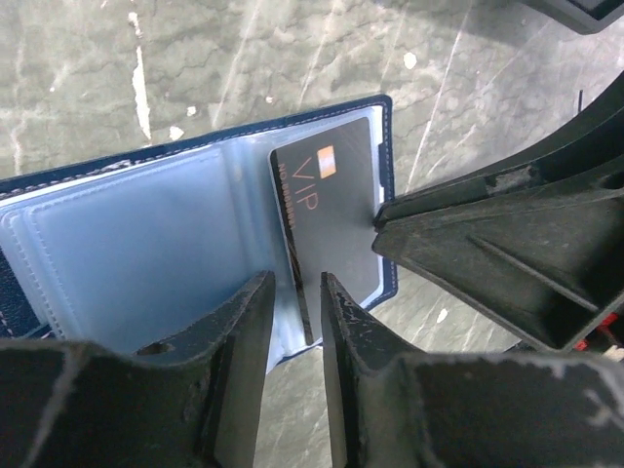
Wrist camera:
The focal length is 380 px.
Q1. which way would the card holder at pixel (122, 253) have to go, left or right, to be in the middle of the frame horizontally?
A1. right

Q2. To land on the card holder at pixel (122, 253), should the dark VIP card move up or down on screen?
A2. down

Q3. Pretend the robot grabs the card holder at pixel (122, 253) and brings it to the dark VIP card. Does the gripper carry it left or right in the frame?
A3. right

